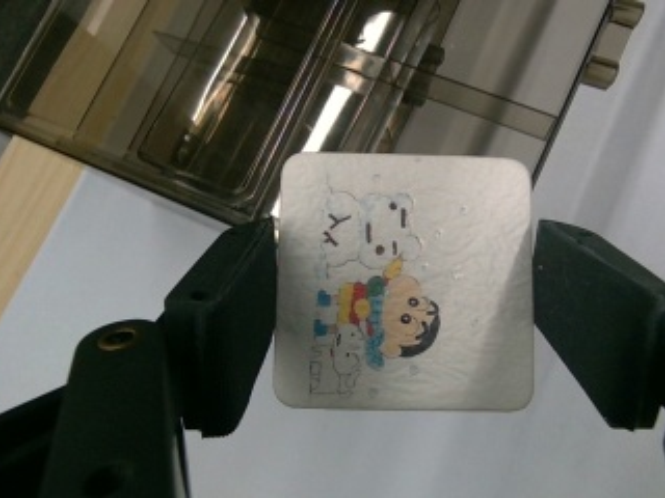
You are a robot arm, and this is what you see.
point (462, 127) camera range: 232 millimetres.
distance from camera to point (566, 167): 214 millimetres.
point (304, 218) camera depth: 103 millimetres.
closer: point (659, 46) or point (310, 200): Point (310, 200).
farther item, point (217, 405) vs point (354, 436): Point (354, 436).
